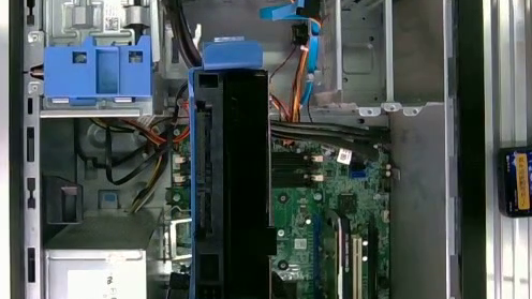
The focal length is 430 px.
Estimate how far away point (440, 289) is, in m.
0.358
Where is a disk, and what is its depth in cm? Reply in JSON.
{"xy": [230, 183], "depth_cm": 13.3}
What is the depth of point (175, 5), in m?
0.353
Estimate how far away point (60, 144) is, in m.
0.437
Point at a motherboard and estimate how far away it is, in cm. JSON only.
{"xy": [336, 226], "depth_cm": 41.2}
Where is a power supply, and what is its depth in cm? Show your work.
Pixel: (95, 285)
Edge pixels: (44, 270), (146, 277)
Apparent size = √((146 - 44)² + (277 - 270)²) = 102 px
Physical size ≈ 7.9 cm
Distance from the camera = focal length × physical size / apparent size = 430 × 7.9 / 102 = 33.3 cm
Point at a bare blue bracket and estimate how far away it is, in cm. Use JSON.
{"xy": [98, 73], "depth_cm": 32.2}
